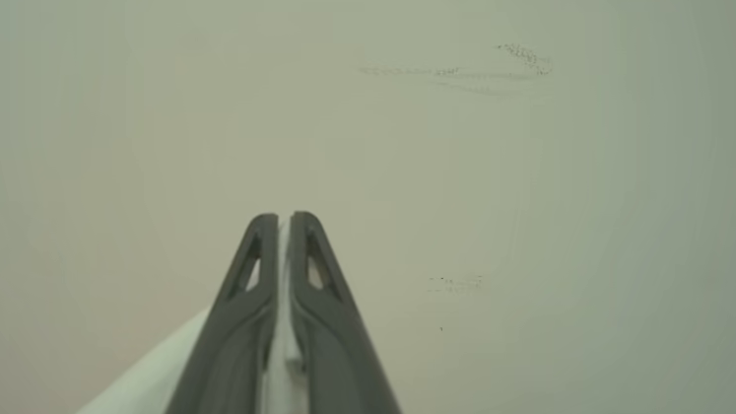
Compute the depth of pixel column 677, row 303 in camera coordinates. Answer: approx. 258 millimetres
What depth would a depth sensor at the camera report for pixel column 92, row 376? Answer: approx. 250 millimetres
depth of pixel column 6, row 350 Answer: approx. 249 millimetres
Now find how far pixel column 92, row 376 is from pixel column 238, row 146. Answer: approx. 154 millimetres
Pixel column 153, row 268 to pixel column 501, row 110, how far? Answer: approx. 203 millimetres
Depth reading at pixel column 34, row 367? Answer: approx. 249 millimetres
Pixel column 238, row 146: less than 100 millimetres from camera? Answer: no
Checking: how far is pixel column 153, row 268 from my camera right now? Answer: approx. 253 millimetres
